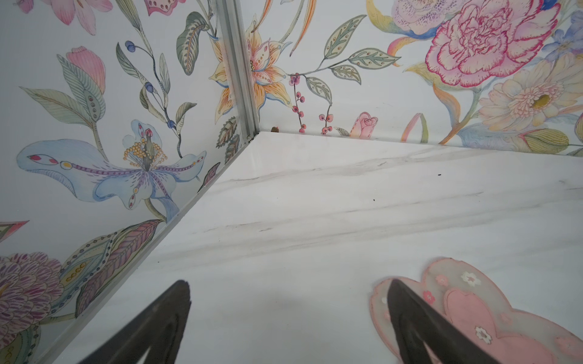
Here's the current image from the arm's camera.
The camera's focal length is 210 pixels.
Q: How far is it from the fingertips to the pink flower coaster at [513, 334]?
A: 0.201 m.
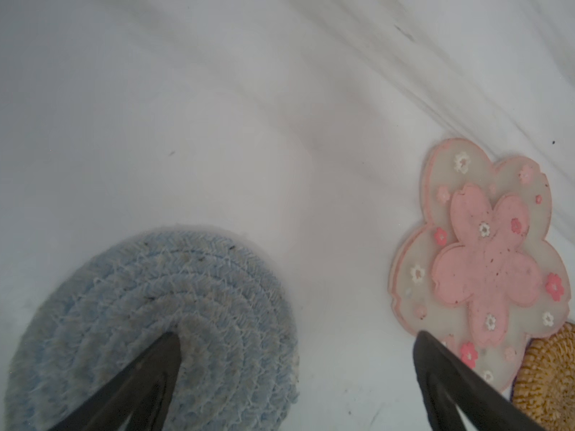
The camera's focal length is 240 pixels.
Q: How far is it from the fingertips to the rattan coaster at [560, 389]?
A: 0.220 m.
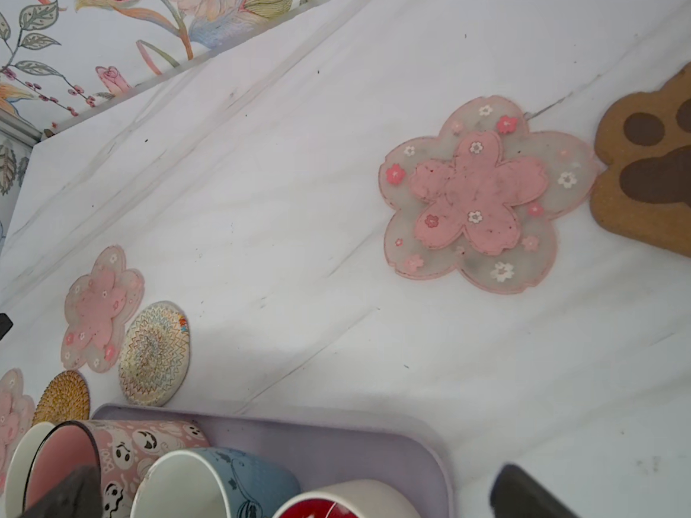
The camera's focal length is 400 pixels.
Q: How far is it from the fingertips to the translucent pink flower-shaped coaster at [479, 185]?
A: 0.279 m.
